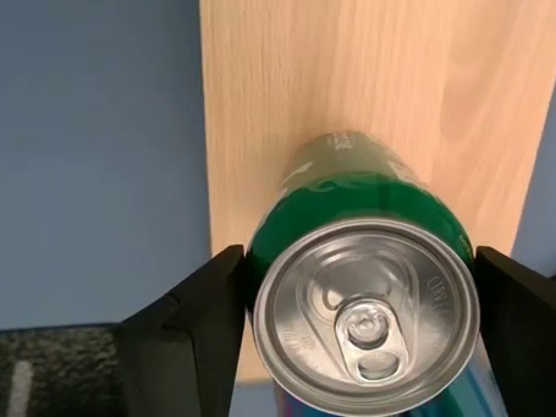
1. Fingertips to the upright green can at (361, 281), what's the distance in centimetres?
Roughly 2.0 cm.
